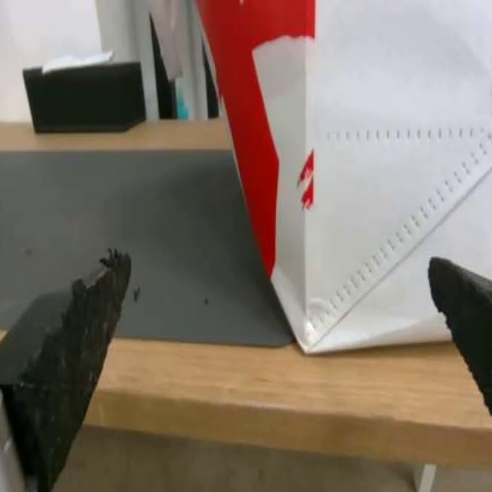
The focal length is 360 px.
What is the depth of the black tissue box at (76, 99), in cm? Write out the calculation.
True size ≈ 22.6 cm
Edges: (29, 102), (143, 95)
Size in the image = √((143 − 29)² + (102 − 95)²) = 114 px
Distance from the camera = focal length × true size / size in the image = 360 × 22.6 / 114 = 71.4 cm
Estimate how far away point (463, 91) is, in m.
0.205
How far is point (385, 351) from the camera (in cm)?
25.4
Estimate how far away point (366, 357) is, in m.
0.250
